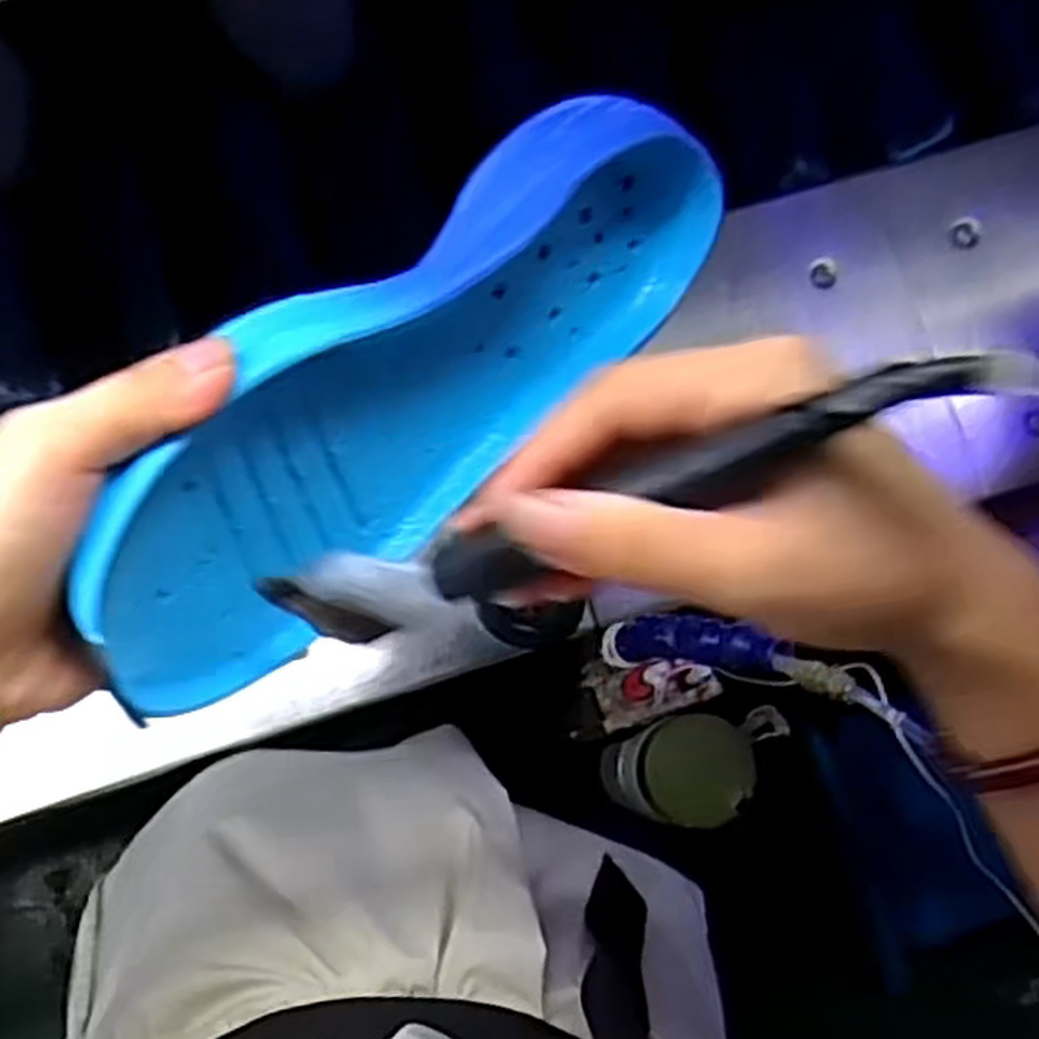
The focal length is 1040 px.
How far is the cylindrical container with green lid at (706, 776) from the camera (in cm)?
74.1
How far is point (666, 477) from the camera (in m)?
0.236
